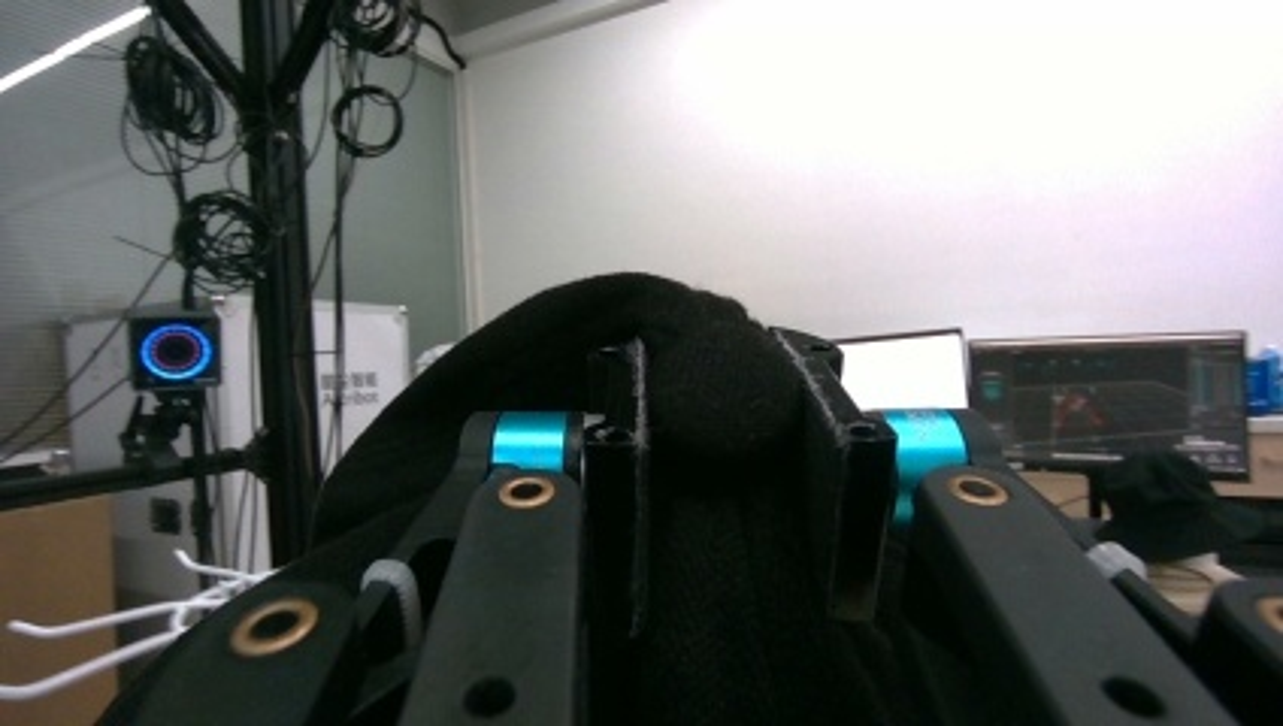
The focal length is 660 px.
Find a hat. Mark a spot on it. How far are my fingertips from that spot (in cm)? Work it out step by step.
Where the fingertips would meet: pixel (693, 400), depth ≈ 11.2 cm
Hat: pixel (1172, 521), depth ≈ 121.0 cm
Ahead = object depth - fingertip depth = 121.0 - 11.2 = 109.8 cm
Right of the fingertips ≈ 97.7 cm
Down from the fingertips ≈ 29.0 cm
Straight-line distance = √(ahead² + right² + down²) = √(109.8² + 97.7² + 29.0²) = 149.8 cm
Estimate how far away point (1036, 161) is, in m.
2.536
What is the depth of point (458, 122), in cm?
359.0
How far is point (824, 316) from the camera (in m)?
2.868
